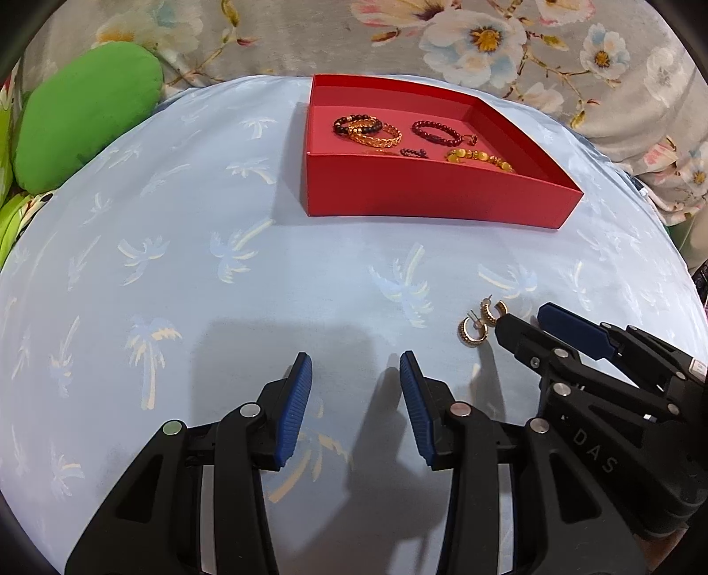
[request] In terms of depth, which comes first from the camera: the point at (329, 435) or the point at (367, 146)? Tell me briefly.
[reply] The point at (329, 435) is in front.
[request] Estimate the depth separation of the point at (525, 119) relative to the point at (281, 202). Tell me briefly.
[reply] The point at (525, 119) is farther by 16.5 centimeters.
[request] How far away does the point at (384, 200) sit from the point where this was shot? Tell me briefly.
[reply] Somewhere near 17.2 centimeters.
[request] How far from the camera would you say the point at (466, 323) is? Tell me briefly.
[reply] Looks like 14.7 centimeters.
[request] Let me know the depth of the point at (353, 166). Tell me briefly.
[reply] It's about 14.7 centimeters away.
[request] Determine the distance from the point at (353, 166) to the point at (525, 119). Tell me briefly.
[reply] Around 43.4 centimeters.
[request] The point at (384, 200) to the point at (367, 146), how far? Tell me briefly.
[reply] Around 11.0 centimeters.
